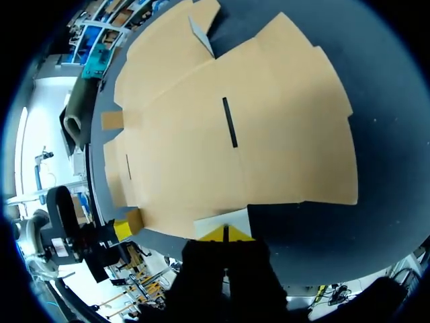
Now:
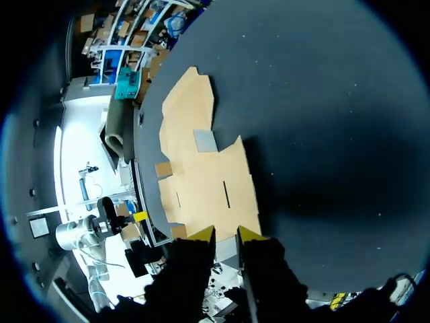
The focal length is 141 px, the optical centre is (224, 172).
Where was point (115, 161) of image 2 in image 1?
[71, 149]
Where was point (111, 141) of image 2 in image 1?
[69, 124]
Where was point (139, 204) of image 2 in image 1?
[91, 196]
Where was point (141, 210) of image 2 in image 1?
[93, 203]
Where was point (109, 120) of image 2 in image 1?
[71, 101]
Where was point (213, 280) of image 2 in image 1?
hidden
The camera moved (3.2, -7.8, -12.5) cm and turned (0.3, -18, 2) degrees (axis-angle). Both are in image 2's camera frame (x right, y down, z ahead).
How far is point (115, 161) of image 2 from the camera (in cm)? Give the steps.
Match in image 1: (71, 149)
Lens distortion: too large to triangulate
Estimated depth ≈ 178.5 cm
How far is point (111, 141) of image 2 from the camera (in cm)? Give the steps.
Match in image 1: (69, 124)
Lens distortion: too large to triangulate
Estimated depth ≈ 146.7 cm
